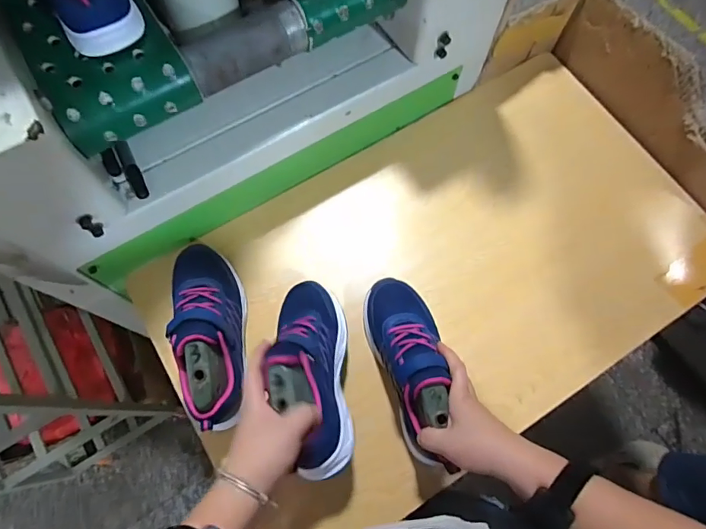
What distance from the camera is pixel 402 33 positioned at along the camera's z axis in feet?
2.051

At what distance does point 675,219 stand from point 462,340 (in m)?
0.394

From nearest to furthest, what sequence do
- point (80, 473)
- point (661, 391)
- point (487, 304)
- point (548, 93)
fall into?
point (487, 304), point (548, 93), point (80, 473), point (661, 391)

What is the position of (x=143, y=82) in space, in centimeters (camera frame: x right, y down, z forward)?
(-22.2, -19.3, 48.1)

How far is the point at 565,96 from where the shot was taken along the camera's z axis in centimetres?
78.2

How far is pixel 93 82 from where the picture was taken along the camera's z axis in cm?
47.4

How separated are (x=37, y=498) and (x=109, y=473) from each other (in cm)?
19.5

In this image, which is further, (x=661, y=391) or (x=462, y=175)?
(x=661, y=391)

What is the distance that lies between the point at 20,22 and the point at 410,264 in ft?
1.837

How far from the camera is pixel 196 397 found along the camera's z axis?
51.0 centimetres

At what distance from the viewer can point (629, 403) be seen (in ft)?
4.522

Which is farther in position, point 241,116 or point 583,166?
point 583,166

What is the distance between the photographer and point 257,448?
1.387 ft

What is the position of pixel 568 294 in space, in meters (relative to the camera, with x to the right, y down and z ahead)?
(0.328, 0.046, 0.691)

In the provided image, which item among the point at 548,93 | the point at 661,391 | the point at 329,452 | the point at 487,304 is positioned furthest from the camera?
the point at 661,391

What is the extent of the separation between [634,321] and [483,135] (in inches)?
14.55

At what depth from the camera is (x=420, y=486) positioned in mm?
573

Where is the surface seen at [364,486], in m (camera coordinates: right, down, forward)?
(0.014, 0.284, 0.579)

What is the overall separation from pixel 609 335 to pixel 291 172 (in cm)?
53.5

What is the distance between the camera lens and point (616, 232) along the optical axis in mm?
710

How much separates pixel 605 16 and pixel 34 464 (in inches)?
53.21

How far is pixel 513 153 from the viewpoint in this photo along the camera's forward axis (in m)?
0.748

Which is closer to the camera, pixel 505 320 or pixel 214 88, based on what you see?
pixel 214 88
